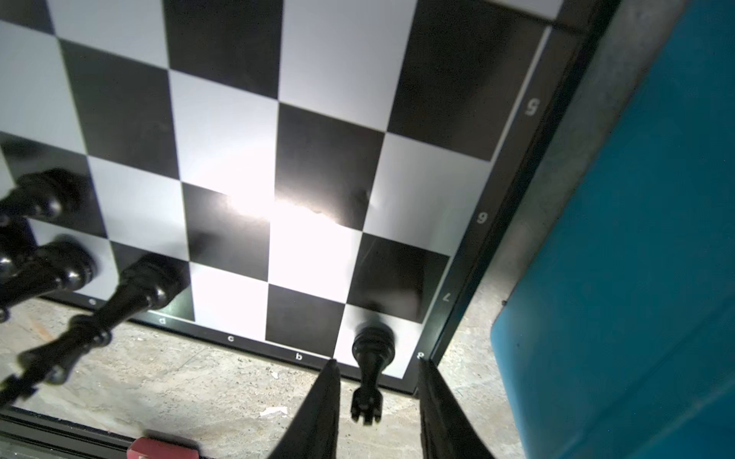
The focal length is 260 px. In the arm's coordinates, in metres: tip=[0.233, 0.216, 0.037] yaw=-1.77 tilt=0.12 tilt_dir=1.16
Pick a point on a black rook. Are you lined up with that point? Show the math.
Black rook: pixel (371, 345)
Going straight down, the gripper lands at: (374, 373)
Error right in the image ≈ -0.002 m
Error up in the image ≈ 0.001 m
Image right, in the arm's axes = (cos(yaw), sin(yaw)) = (cos(-1.77), sin(-1.77)) = (-0.198, -0.980)
Image up, in the arm's axes = (-sin(yaw), cos(yaw)) = (0.980, -0.198)
Move = error right × image right + error up × image up = -0.002 × (-0.198, -0.980) + 0.001 × (0.980, -0.198) = (0.001, 0.002) m
Target = tip + move = (0.233, 0.216) + (0.001, 0.002) = (0.234, 0.218) m
Length of the move = √(0.001² + 0.002²) = 0.002 m
Lined up (within 0.02 m)? 0.002 < 0.02, so yes
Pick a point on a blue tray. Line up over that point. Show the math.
Blue tray: pixel (636, 238)
Going straight down, the gripper lands at: (374, 373)
Error right in the image ≈ 0.066 m
Error up in the image ≈ 0.055 m
Image right, in the arm's axes = (cos(yaw), sin(yaw)) = (cos(-1.77), sin(-1.77)) = (-0.198, -0.980)
Image up, in the arm's axes = (-sin(yaw), cos(yaw)) = (0.980, -0.198)
Move = error right × image right + error up × image up = 0.066 × (-0.198, -0.980) + 0.055 × (0.980, -0.198) = (0.041, -0.076) m
Target = tip + move = (0.233, 0.216) + (0.041, -0.076) = (0.274, 0.140) m
Length of the move = √(0.041² + (-0.076)²) = 0.086 m
Lined up before the move (within 0.02 m)? 0.086 ≥ 0.02, so no
